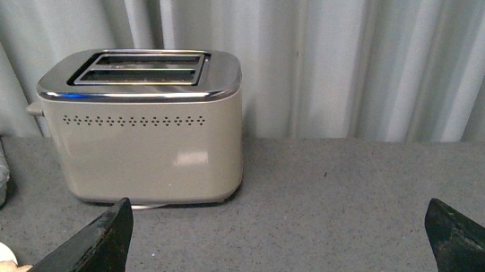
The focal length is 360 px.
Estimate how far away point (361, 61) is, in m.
0.606
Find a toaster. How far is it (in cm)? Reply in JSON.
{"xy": [145, 123], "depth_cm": 42.1}
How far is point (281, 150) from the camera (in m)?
0.631
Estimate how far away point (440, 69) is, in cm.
62.0
